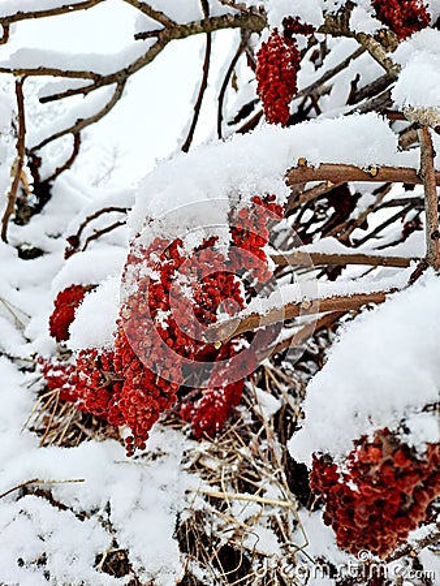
Input: Which is at a greater distance from the camera, pixel (168,236) or pixel (336,17)?
Output: pixel (336,17)
Input: The red fruit cluster at (173,331) — depth? (in mm)
Output: about 604 mm
Input: please estimate depth for the twig at (289,314)
(in mm)
Output: about 641 mm
Input: Identify whichever of pixel (285,27) and pixel (378,436) lies farther from the camera.
Output: pixel (285,27)
